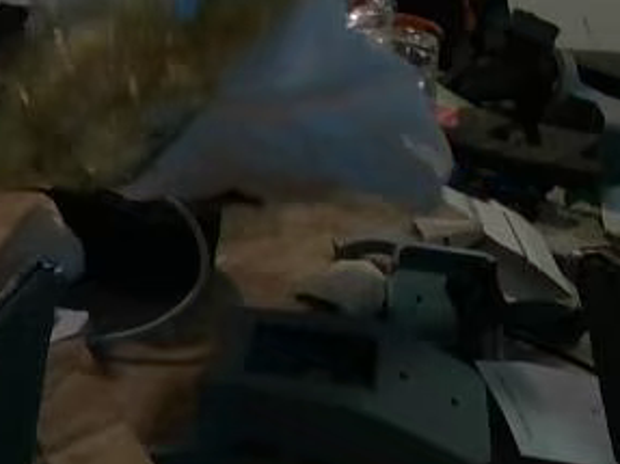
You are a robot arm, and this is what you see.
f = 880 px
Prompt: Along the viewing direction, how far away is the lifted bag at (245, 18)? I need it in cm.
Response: 23.3 cm

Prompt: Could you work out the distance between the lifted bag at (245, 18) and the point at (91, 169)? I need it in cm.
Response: 6.0 cm

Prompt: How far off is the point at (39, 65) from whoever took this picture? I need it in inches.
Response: 9.1 in

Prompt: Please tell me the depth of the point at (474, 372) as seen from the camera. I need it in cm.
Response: 33.4 cm

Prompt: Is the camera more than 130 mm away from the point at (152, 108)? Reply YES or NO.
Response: YES

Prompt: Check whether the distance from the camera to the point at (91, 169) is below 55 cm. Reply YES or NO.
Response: YES

